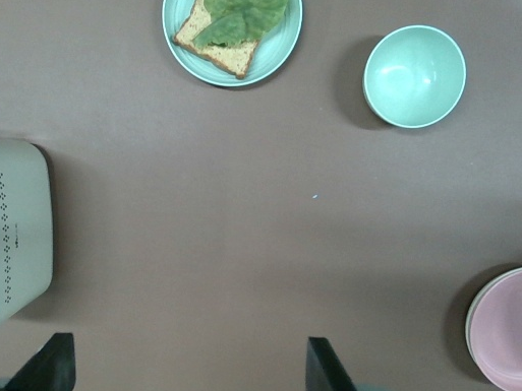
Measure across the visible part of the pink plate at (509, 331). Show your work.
Actual span ≈ 17.7 cm
Edges: (501, 274), (501, 389)
Span in the image = 389 − 274 = 115 px
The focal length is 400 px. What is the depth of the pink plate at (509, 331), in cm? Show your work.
Depth = focal length × actual span / span in the image = 400 × 17.7 / 115 = 61.6 cm
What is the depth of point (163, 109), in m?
0.599
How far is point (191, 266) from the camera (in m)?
0.626
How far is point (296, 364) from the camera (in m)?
0.637
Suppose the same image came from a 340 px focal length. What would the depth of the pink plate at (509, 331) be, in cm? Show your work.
Depth = focal length × actual span / span in the image = 340 × 17.7 / 115 = 52.3 cm
